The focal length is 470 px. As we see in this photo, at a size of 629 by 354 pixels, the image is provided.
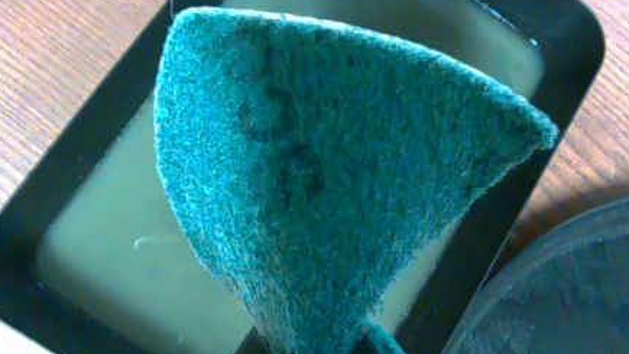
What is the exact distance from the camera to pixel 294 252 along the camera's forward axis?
0.070 metres

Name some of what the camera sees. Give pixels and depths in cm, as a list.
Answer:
- dark green rectangular tray (73, 223): 22.1 cm

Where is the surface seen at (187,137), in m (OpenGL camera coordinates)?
(-0.020, 0.006, -0.074)

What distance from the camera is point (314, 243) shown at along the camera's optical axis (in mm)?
70

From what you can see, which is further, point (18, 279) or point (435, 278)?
point (435, 278)

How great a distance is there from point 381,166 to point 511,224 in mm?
170

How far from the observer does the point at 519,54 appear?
0.268 meters

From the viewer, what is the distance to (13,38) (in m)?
0.226

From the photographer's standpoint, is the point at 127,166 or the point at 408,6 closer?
the point at 127,166

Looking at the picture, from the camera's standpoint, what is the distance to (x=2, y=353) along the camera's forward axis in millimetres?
212

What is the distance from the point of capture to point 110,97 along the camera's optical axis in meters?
0.210

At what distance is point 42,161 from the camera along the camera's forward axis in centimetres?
19.6

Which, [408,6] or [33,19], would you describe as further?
[408,6]

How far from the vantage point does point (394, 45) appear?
0.067 meters

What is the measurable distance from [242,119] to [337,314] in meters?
0.033

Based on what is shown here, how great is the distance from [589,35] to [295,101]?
22.9 cm

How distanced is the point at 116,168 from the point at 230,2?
10.3 centimetres

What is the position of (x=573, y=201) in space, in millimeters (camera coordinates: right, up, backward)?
(148, -14, -269)
